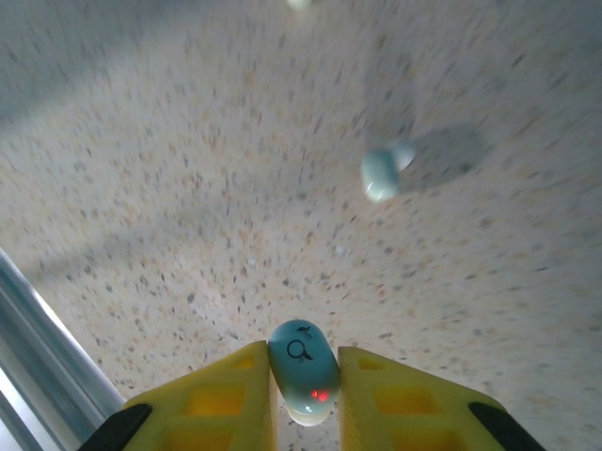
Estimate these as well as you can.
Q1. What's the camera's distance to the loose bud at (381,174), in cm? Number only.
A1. 14.7

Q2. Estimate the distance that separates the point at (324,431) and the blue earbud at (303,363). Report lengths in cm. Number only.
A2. 9.7

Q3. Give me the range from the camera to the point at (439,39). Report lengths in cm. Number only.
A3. 15.8

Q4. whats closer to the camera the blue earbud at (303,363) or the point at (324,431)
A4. blue earbud at (303,363)

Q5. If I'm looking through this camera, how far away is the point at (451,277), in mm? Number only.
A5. 150

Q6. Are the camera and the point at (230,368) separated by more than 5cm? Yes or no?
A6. yes

